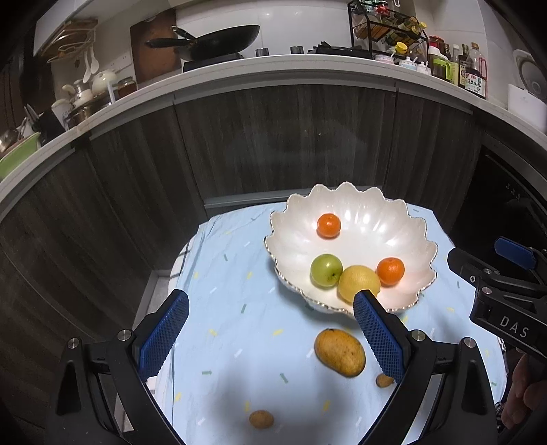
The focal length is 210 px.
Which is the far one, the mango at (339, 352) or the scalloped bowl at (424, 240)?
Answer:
the scalloped bowl
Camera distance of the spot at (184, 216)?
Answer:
about 664 millimeters
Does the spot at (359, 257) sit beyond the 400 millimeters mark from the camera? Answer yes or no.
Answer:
no
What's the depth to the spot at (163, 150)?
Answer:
about 505 millimeters
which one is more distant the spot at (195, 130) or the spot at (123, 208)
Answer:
the spot at (123, 208)
